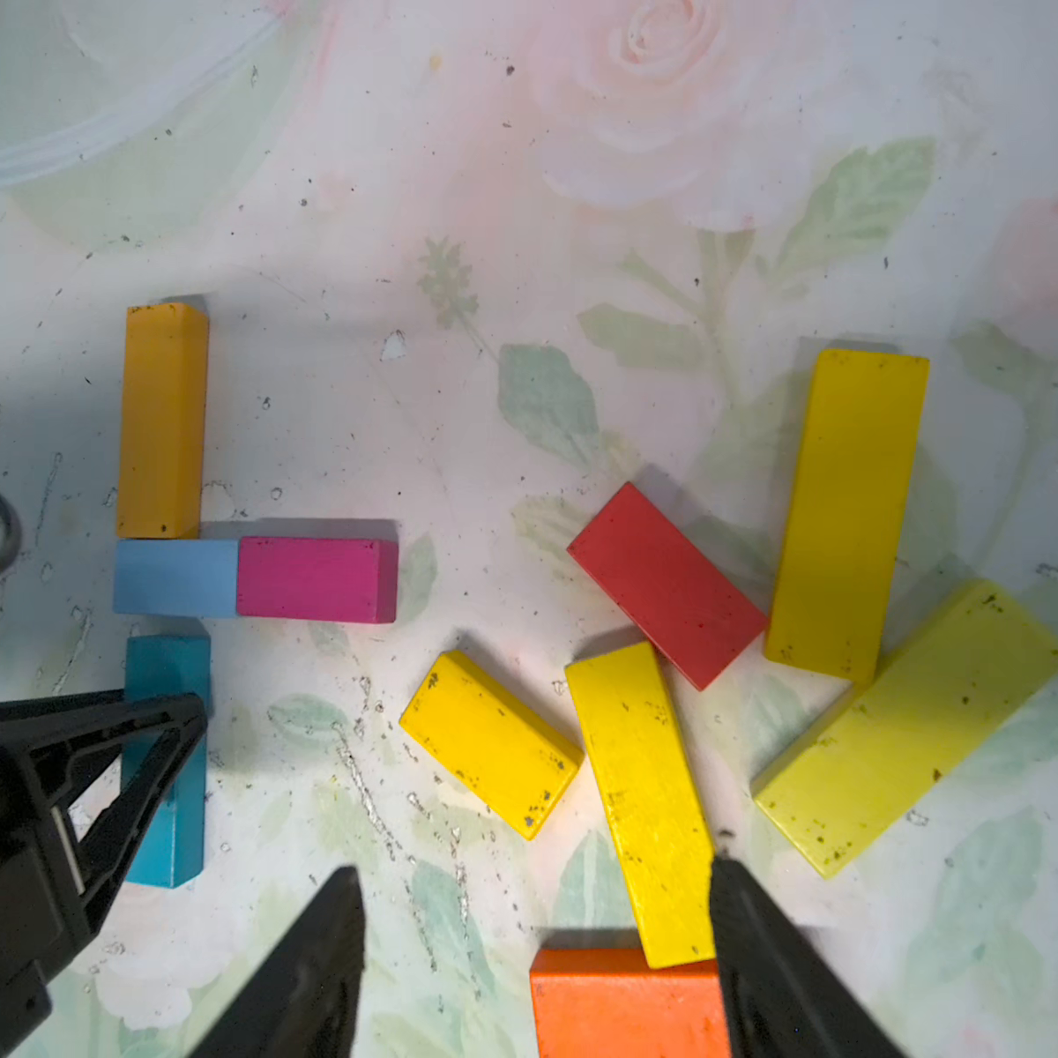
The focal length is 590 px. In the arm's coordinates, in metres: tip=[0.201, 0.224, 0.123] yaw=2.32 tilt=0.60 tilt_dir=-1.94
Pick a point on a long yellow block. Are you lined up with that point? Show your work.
Long yellow block: at (644, 797)
Going straight down, the gripper lands at: (609, 734)
Error right in the image: about 0.011 m
Error up in the image: about -0.017 m
Image right, in the arm's axes = (cos(yaw), sin(yaw)) = (cos(2.32), sin(2.32)) = (-0.681, 0.732)
Image up, in the arm's axes = (-sin(yaw), cos(yaw)) = (-0.732, -0.681)
Move = error right * image right + error up * image up = 0.011 * (-0.681, 0.732) + (-0.017) * (-0.732, -0.681) = (0.005, 0.020) m
Goal = tip + move = (0.201, 0.224) + (0.005, 0.020) = (0.206, 0.244) m
Length of the move = sqrt(0.005^2 + 0.020^2) = 0.021 m
Lined up (within 0.02 m)? 0.021 >= 0.02, so no
